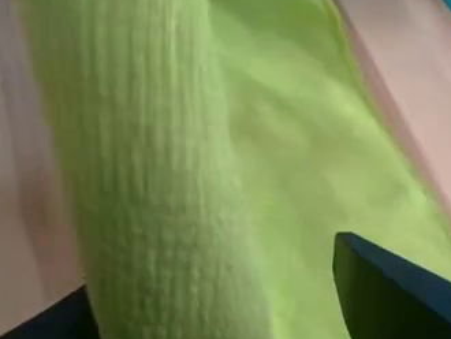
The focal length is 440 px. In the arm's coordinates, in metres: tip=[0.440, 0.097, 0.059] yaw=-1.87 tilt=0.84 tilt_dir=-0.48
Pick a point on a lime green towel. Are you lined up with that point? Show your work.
Lime green towel: at (205, 101)
Where the gripper would land if lowered straight down: (207, 303)
Error right in the image ≈ -0.023 m
Error up in the image ≈ 0.004 m
Image right, in the arm's axes = (cos(yaw), sin(yaw)) = (cos(-1.87), sin(-1.87)) = (-0.295, -0.956)
Image up, in the arm's axes = (-sin(yaw), cos(yaw)) = (0.956, -0.295)
Move = error right × image right + error up × image up = -0.023 × (-0.295, -0.956) + 0.004 × (0.956, -0.295) = (0.011, 0.021) m
New position = tip + move = (0.440, 0.097) + (0.011, 0.021) = (0.451, 0.118) m
Distance to move = √(0.011² + 0.021²) = 0.024 m
Lined up (within 0.02 m)? 0.024 ≥ 0.02, so no
